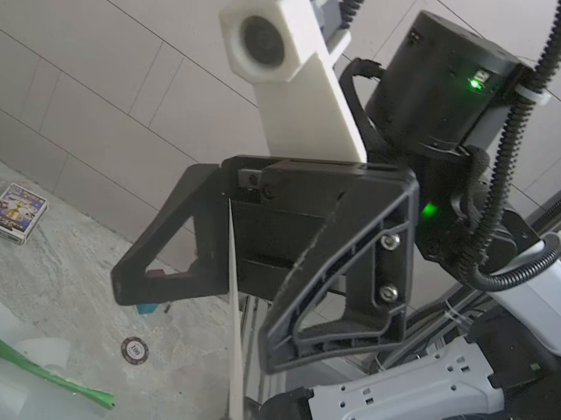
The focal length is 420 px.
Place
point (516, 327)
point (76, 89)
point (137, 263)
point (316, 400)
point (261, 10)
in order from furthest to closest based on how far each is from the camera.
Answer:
point (76, 89) > point (316, 400) > point (516, 327) > point (137, 263) > point (261, 10)

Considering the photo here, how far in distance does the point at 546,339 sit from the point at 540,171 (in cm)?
36.1

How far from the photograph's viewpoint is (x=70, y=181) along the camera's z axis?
708 mm

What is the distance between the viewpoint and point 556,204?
689 millimetres

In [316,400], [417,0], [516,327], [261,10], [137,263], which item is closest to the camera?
[261,10]

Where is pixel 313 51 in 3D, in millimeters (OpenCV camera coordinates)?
(12, -63, 176)

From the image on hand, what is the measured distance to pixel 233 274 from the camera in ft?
0.623

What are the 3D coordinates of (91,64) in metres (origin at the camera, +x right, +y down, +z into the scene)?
(-0.294, -0.211, 0.610)

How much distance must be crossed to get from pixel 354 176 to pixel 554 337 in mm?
308

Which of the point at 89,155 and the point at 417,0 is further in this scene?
the point at 89,155

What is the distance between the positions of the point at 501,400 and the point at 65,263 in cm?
56.7

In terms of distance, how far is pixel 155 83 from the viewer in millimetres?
624

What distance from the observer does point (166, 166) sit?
0.689 m

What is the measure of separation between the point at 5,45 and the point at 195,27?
30.0 cm

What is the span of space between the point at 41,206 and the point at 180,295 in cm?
53.4

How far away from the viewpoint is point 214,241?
0.713 ft

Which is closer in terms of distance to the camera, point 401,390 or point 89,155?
point 401,390

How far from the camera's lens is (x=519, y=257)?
0.313 meters

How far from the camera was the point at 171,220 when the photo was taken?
192 mm

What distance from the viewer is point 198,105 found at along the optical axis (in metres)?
0.638

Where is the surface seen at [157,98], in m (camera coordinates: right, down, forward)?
(-0.197, -0.164, 0.635)

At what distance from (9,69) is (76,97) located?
0.369ft

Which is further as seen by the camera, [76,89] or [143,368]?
[76,89]
